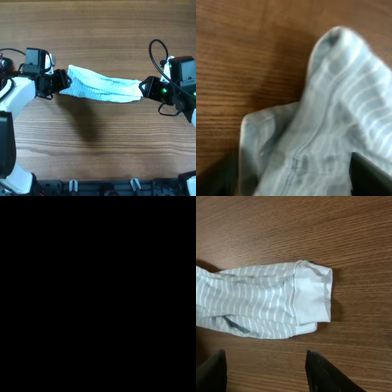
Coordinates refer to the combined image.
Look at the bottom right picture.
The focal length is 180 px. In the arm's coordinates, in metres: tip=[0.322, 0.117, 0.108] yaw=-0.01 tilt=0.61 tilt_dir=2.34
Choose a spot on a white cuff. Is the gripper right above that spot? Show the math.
White cuff: pixel (312, 299)
Spot straight below the gripper: (315, 324)
Gap right in the picture ≈ -0.003 m
Gap up in the picture ≈ 0.027 m
Picture right, in the arm's axes = (cos(yaw), sin(yaw)) = (cos(-0.01), sin(-0.01)) = (1.000, -0.010)
Picture up, in the arm's axes = (-sin(yaw), cos(yaw)) = (0.010, 1.000)
Move = gap right × picture right + gap up × picture up = -0.003 × (1.000, -0.010) + 0.027 × (0.010, 1.000) = (-0.003, 0.027) m
Goal = tip + move = (0.322, 0.117) + (-0.003, 0.027) = (0.319, 0.144) m
Length of the move = √((-0.003)² + 0.027²) = 0.027 m
Lined up (within 0.02 m)? 0.027 ≥ 0.02, so no
